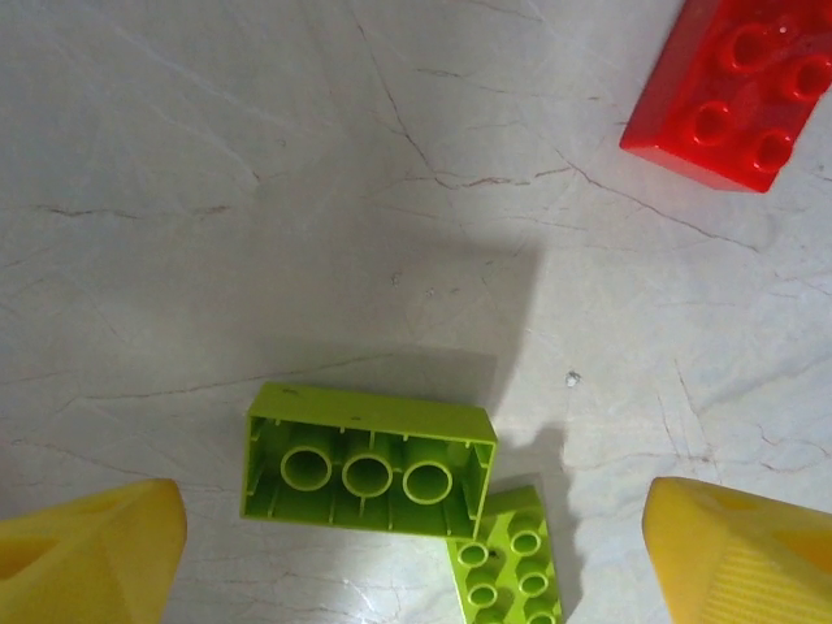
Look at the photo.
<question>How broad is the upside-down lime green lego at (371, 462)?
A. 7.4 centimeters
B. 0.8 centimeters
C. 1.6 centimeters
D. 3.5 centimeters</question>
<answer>D</answer>
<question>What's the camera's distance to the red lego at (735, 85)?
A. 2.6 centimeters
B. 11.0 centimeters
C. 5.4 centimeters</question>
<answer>B</answer>
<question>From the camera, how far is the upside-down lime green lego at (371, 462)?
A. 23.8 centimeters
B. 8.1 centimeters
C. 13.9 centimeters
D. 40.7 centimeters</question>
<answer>C</answer>
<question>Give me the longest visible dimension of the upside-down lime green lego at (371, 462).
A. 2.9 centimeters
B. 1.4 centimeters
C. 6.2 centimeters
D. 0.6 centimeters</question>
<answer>C</answer>
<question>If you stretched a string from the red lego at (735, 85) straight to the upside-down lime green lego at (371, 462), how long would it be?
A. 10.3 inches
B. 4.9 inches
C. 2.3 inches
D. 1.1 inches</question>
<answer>B</answer>
